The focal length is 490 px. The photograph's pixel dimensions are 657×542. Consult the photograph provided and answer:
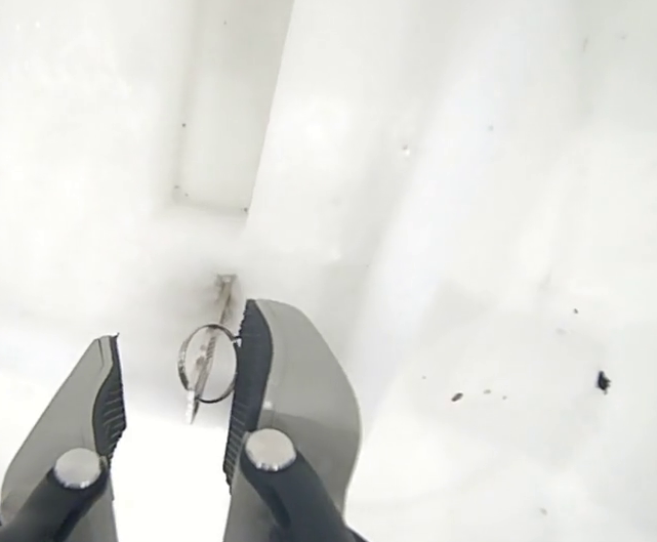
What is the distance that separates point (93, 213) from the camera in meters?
0.128

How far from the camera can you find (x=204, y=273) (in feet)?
0.447

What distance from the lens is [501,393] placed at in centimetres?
18.2

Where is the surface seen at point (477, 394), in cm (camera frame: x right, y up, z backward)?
(5.0, -4.3, -18.3)

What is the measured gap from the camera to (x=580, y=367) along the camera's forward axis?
178 millimetres

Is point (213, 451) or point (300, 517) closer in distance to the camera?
point (300, 517)

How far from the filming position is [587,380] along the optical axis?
0.591ft

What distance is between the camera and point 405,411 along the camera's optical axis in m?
0.185

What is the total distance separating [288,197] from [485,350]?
8.9 centimetres

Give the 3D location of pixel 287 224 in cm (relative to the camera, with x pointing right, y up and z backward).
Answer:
(-1.1, 1.2, -13.3)

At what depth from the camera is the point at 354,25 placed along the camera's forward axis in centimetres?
11.7

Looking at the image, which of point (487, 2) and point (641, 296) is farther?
point (641, 296)

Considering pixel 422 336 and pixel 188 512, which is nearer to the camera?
pixel 422 336

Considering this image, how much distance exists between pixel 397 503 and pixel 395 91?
0.156m

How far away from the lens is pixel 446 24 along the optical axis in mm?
120

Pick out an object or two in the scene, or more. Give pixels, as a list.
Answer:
- key (203, 360)

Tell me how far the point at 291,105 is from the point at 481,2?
44 mm

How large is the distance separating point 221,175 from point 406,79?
0.155 ft
